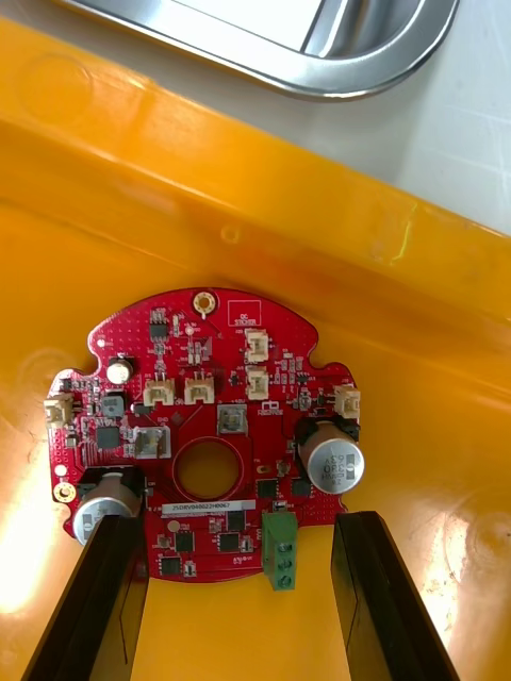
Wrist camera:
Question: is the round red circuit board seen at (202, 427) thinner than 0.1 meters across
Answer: yes

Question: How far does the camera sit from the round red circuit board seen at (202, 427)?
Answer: about 12.3 centimeters

